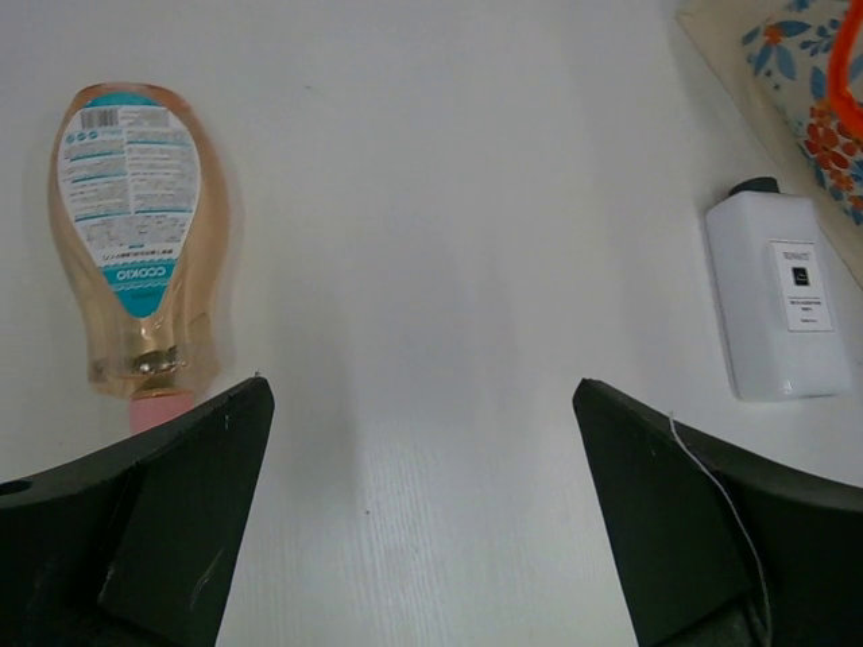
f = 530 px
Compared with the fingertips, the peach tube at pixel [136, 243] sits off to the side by 5.8 in to the left.
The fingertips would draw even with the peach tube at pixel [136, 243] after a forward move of 4.7 in.
